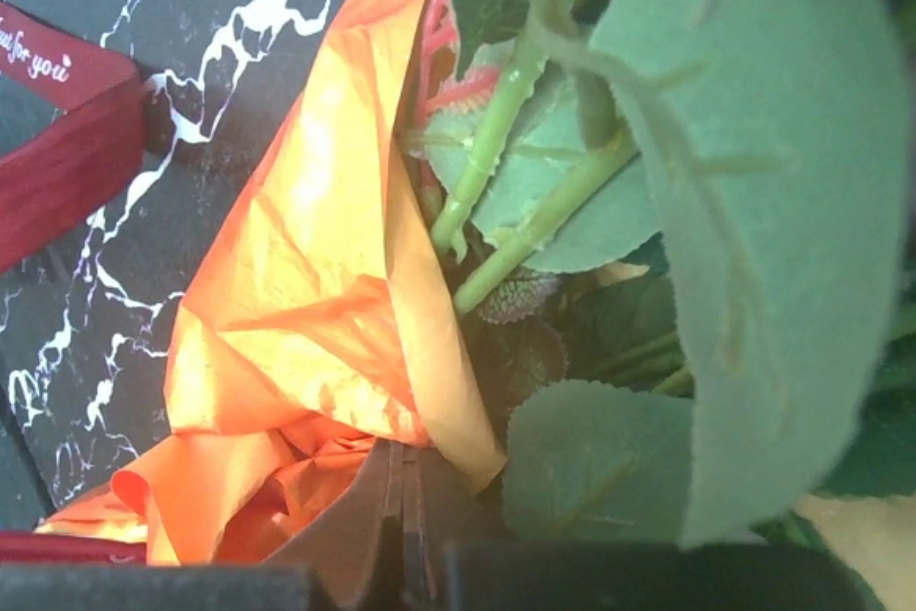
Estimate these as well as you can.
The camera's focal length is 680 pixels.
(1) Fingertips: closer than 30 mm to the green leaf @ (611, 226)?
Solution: no
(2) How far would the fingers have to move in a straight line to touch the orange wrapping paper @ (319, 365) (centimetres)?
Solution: About 3.4 cm straight-line.
